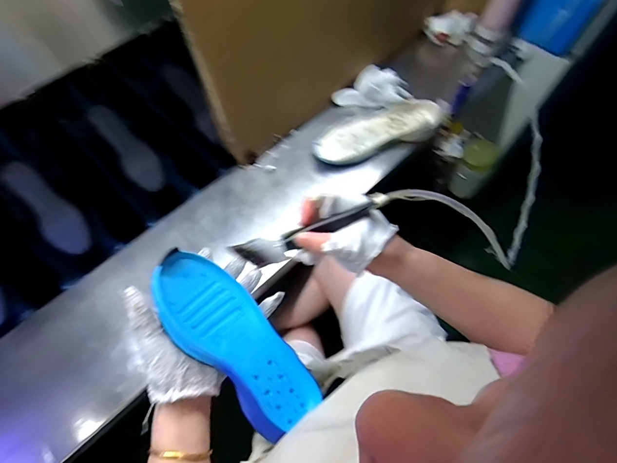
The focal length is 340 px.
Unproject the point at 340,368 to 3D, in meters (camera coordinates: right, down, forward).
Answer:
(0.047, 0.198, 0.487)

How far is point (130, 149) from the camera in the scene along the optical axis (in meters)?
0.758

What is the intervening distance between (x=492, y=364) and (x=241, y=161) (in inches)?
23.10

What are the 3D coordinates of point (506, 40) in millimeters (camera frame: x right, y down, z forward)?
(515, -497, 882)

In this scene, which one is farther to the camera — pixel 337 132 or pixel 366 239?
pixel 337 132

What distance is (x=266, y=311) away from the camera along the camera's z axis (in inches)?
16.95

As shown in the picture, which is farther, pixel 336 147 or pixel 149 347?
pixel 336 147

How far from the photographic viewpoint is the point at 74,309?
0.614 metres

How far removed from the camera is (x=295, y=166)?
2.419 ft

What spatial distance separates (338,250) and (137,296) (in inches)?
8.10

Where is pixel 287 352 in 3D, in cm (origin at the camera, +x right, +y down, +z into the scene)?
(-2.4, 14.1, 39.4)

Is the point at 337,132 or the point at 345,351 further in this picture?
the point at 337,132

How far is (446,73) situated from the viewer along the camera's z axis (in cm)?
94.4

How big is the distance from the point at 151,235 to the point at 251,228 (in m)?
0.200

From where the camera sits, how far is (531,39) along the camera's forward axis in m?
0.915

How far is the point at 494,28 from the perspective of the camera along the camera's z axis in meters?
0.854

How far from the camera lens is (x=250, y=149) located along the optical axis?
720 millimetres

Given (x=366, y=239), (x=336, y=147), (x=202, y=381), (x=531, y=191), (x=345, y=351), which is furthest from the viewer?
(x=336, y=147)

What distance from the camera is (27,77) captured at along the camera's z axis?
0.578 metres

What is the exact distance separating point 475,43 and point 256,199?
721 millimetres

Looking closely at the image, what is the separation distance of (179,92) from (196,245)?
41.9 centimetres

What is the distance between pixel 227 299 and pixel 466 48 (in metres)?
0.922

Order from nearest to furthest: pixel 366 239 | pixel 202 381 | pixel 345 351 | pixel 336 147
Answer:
pixel 366 239
pixel 202 381
pixel 345 351
pixel 336 147
